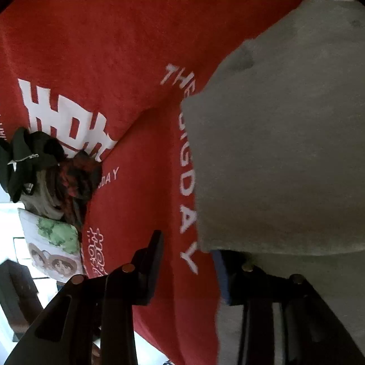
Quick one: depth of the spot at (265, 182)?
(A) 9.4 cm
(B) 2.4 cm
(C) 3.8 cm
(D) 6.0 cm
(A) 9.4 cm
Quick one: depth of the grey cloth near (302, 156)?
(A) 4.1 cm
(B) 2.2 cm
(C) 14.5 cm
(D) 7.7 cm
(D) 7.7 cm
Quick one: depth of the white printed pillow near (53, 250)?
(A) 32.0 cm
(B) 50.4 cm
(B) 50.4 cm
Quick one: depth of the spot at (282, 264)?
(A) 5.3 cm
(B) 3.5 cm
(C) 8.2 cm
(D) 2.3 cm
(C) 8.2 cm
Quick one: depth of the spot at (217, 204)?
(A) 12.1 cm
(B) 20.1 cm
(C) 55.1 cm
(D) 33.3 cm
(A) 12.1 cm
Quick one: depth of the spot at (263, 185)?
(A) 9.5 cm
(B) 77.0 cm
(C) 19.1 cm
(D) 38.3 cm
(A) 9.5 cm
